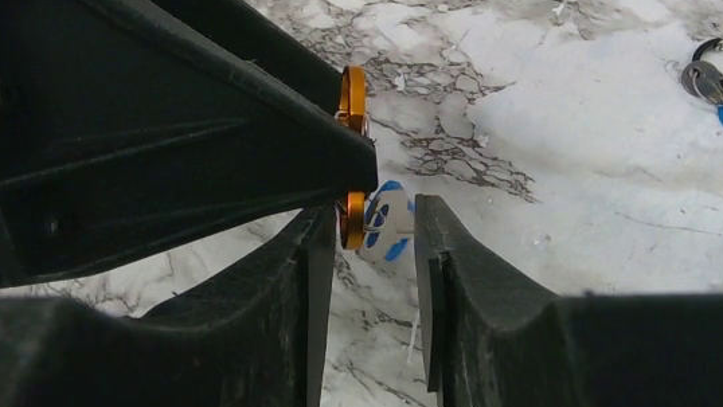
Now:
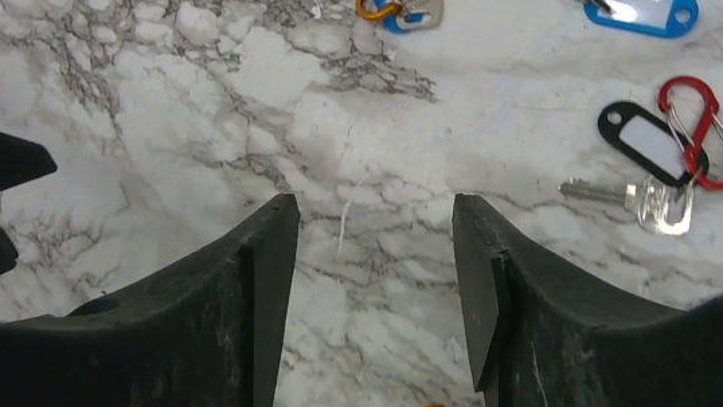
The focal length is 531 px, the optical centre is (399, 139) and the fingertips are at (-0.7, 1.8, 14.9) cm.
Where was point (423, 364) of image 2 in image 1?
out of view
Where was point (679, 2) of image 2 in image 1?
out of view
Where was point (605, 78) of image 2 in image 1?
out of view
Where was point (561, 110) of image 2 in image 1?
[686, 230]
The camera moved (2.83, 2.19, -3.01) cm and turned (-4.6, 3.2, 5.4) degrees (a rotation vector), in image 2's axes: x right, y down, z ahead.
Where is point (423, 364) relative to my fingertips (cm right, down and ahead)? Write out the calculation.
Same point in image 1: out of view, so can't triangulate
Estimated depth ≈ 23.5 cm
Right of the camera = (x - centre x) * depth / focal length = (423 - 399) * 23.5 / 531 = 1.1 cm
Down from the camera = (y - centre y) * depth / focal length = (364 - 139) * 23.5 / 531 = 10.0 cm
From the fingertips = (right, down, depth) - fingertips = (1.1, 10.0, 23.5) - (-0.7, 1.8, 14.9) = (1.8, 8.2, 8.6) cm
Would closing now pinch that exact spot? no
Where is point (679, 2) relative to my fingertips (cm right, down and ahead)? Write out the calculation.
Same point in image 1: out of view, so can't triangulate
Estimated depth ≈ 23.2 cm
Right of the camera ≈ 12.4 cm
Down from the camera ≈ -6.1 cm
From the fingertips = (right, down, depth) - fingertips = (12.4, -6.1, 23.2) - (-0.7, 1.8, 14.9) = (13.1, -7.9, 8.3) cm
Would closing now pinch that exact spot? no
